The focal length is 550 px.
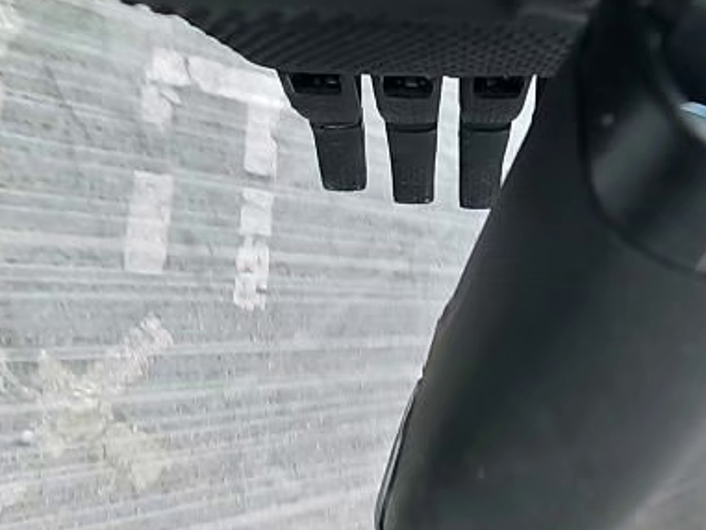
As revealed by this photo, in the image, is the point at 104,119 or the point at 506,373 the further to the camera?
the point at 104,119

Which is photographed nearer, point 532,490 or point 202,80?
point 532,490

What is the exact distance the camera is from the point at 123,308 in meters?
0.657

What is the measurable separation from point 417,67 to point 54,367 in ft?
2.088

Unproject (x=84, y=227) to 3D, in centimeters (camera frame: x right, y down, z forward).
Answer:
(-27.4, -4.1, 63.7)

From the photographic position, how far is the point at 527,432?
0.055 metres

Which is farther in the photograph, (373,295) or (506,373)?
(373,295)

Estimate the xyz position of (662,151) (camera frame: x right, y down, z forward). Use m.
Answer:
(0.025, -0.009, 0.041)

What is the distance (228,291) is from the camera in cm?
72.0

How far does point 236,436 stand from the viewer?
2.335ft

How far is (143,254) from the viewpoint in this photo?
26.37 inches

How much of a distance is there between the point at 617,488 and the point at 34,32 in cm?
70.8

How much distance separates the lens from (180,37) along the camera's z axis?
69.8 centimetres

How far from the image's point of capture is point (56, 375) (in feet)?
2.044

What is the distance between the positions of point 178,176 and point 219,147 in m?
0.063

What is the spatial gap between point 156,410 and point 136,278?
147mm

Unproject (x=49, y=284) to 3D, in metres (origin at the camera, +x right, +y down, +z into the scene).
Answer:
(-0.298, 0.018, 0.623)

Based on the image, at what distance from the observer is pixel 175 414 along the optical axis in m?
0.677

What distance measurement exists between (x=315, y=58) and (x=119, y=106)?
64.6 cm

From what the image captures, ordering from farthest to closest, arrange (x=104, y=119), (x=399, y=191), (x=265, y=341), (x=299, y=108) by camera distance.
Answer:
1. (x=265, y=341)
2. (x=104, y=119)
3. (x=399, y=191)
4. (x=299, y=108)

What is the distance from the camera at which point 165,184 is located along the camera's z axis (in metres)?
0.680

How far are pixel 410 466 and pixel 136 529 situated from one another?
2.210 ft

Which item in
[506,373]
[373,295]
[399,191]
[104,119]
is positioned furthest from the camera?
[373,295]
